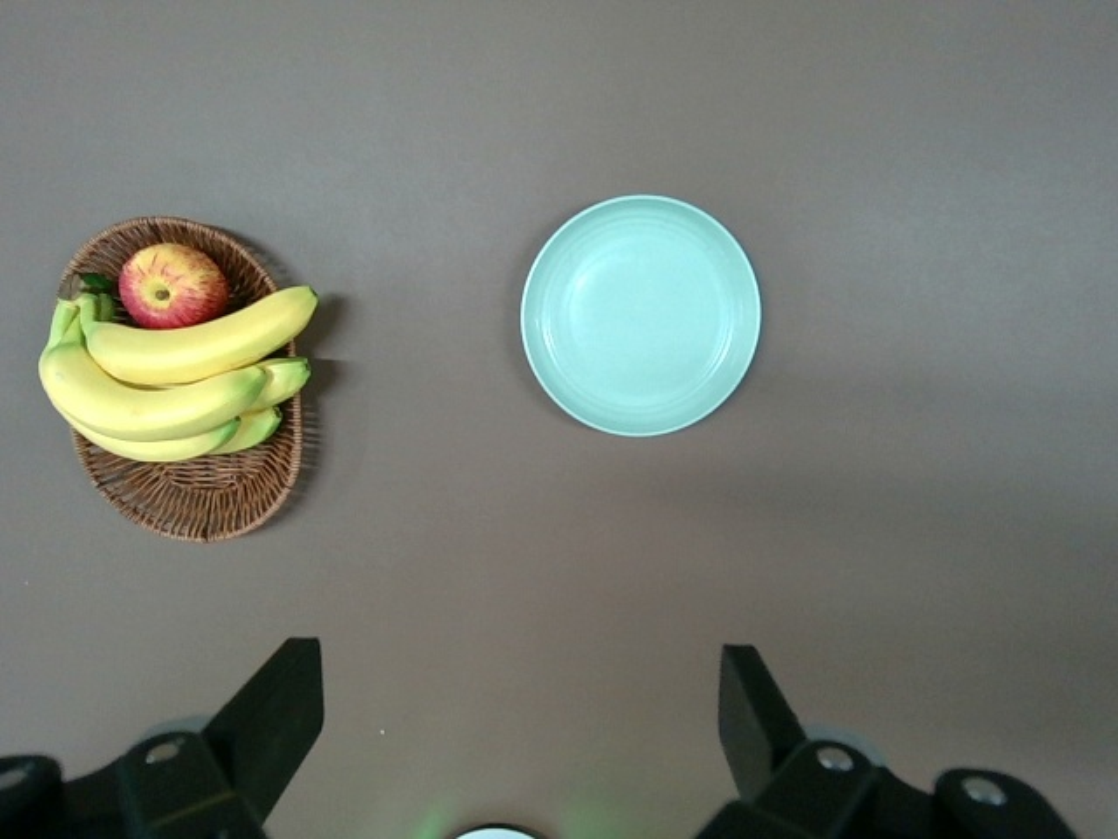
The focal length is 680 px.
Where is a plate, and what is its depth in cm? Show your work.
Position in the image: (641, 298)
Endpoints: (641, 196), (641, 436)
Span in the image = 436 - 196 = 240 px
Physical span ~ 19.9 cm
Depth = focal length * physical span / span in the image = 680 * 19.9 / 240 = 56.4 cm
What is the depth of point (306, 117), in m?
0.559
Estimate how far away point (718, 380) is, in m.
0.582
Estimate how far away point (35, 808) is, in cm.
9.4
